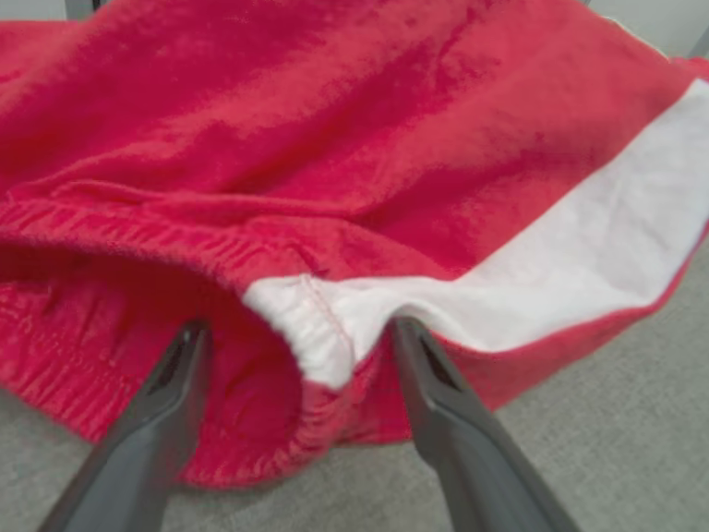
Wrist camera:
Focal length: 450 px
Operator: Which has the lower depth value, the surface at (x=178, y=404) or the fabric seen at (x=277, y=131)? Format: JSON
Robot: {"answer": "surface at (x=178, y=404)"}
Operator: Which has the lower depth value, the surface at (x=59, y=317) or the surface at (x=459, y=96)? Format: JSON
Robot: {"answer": "surface at (x=59, y=317)"}
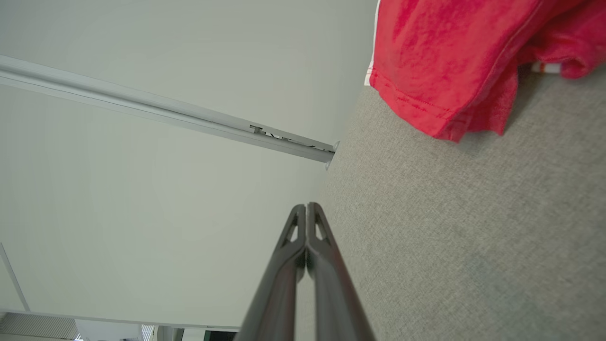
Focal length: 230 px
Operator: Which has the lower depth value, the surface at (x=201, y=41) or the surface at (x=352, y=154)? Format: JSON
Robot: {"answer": "surface at (x=352, y=154)"}
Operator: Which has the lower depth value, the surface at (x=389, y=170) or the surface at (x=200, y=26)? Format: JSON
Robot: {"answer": "surface at (x=389, y=170)"}
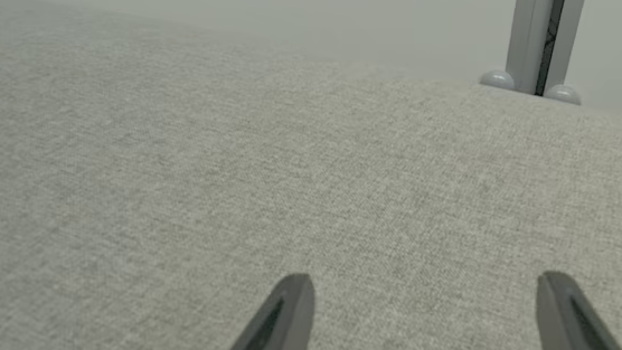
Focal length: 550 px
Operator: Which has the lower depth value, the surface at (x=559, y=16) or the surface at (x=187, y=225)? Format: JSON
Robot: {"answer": "surface at (x=187, y=225)"}
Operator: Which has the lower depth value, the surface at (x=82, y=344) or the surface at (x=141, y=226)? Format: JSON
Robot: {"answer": "surface at (x=82, y=344)"}
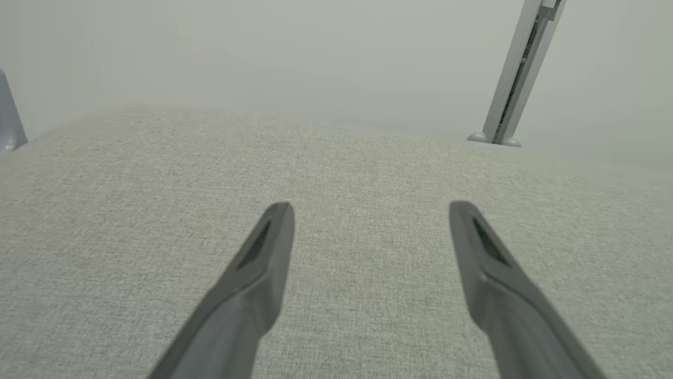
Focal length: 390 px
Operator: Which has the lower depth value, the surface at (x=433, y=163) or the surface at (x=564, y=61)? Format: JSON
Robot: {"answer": "surface at (x=433, y=163)"}
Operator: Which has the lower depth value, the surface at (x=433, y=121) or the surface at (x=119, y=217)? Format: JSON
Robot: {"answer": "surface at (x=119, y=217)"}
